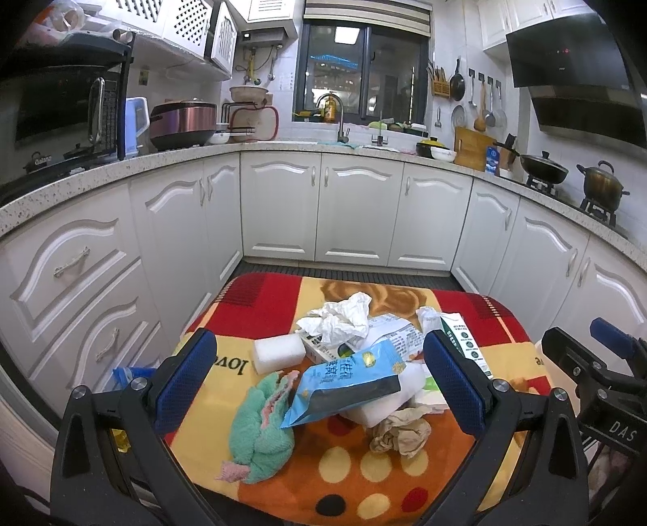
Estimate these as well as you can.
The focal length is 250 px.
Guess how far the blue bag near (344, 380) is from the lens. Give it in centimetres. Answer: Depth: 20 centimetres.
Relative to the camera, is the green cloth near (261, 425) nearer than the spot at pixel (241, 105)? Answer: Yes.
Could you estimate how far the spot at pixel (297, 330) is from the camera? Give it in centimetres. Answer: Close to 32 centimetres.
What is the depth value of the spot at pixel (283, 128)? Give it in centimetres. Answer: It's roughly 164 centimetres from the lens.
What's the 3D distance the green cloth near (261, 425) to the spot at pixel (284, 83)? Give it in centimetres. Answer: Looks like 197 centimetres.
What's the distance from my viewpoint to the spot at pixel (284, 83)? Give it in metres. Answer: The depth is 1.47 metres.
